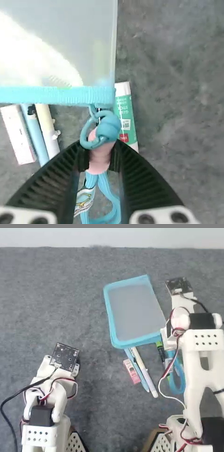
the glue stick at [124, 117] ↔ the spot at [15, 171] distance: 13 centimeters.
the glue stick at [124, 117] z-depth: 21 centimeters.
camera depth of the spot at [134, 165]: 11 centimeters.
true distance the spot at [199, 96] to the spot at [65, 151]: 16 centimeters.
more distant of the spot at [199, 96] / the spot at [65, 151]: The spot at [199, 96].
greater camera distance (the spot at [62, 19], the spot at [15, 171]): The spot at [15, 171].
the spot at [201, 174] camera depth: 23 centimeters.
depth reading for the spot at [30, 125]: 22 centimeters.
